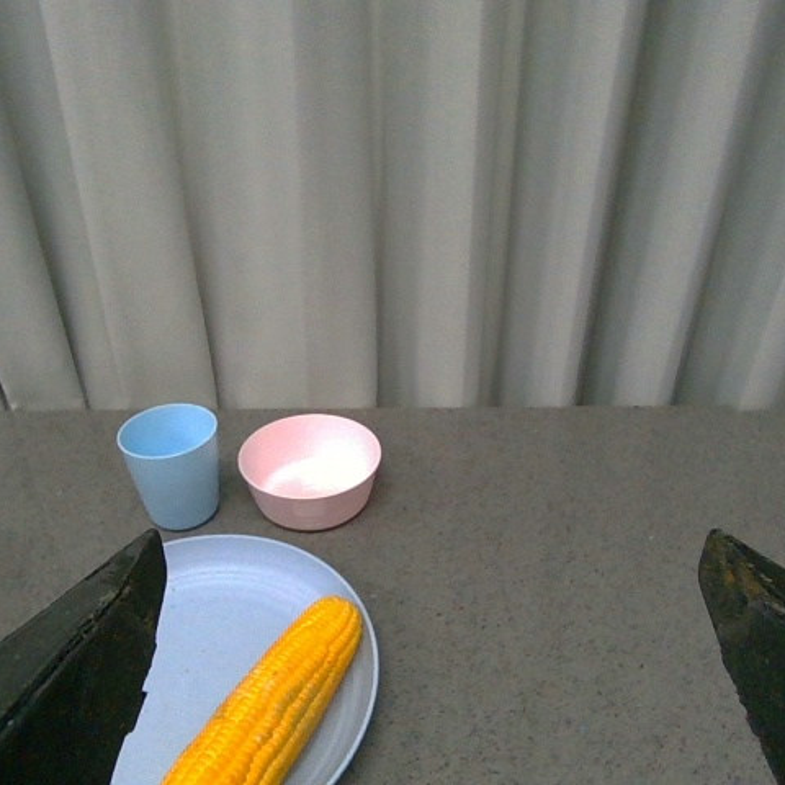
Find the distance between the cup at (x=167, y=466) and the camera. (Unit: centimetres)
~50.0 cm

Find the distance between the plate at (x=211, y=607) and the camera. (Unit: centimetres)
~45.9 cm

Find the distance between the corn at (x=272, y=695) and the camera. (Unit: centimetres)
~34.8 cm

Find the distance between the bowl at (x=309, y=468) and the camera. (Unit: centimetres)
~60.7 cm

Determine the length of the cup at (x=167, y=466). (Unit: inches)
~4.2 in

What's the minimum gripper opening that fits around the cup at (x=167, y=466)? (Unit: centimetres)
~6.9 cm

